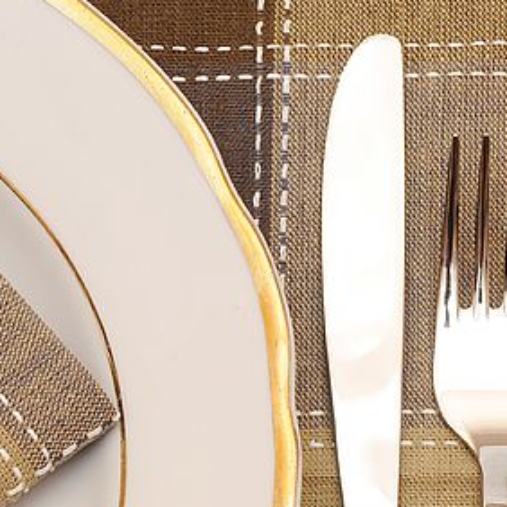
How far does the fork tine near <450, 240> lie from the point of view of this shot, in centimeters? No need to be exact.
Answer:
46 centimeters
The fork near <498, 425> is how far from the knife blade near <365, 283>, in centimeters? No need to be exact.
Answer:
4 centimeters
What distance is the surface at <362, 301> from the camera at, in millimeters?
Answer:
460 millimeters
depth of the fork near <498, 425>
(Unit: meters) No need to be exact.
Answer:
0.46 meters
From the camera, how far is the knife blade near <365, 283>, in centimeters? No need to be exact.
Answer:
46 centimeters
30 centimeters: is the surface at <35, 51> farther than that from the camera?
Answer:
yes
